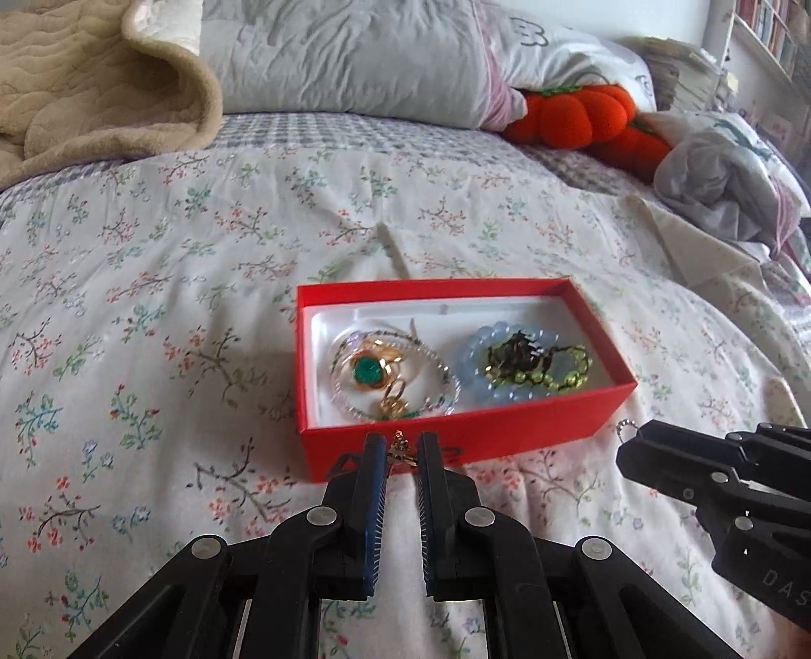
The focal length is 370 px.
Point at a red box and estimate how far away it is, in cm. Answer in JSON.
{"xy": [488, 433], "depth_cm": 17.5}
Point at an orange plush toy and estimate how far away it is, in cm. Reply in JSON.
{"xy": [595, 117], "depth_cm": 63.3}
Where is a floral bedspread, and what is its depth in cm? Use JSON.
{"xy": [150, 280], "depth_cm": 26.1}
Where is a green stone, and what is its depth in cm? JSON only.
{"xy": [367, 371], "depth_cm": 18.2}
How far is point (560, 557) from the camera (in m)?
0.068
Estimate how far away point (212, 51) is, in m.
0.463
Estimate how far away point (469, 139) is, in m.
0.620
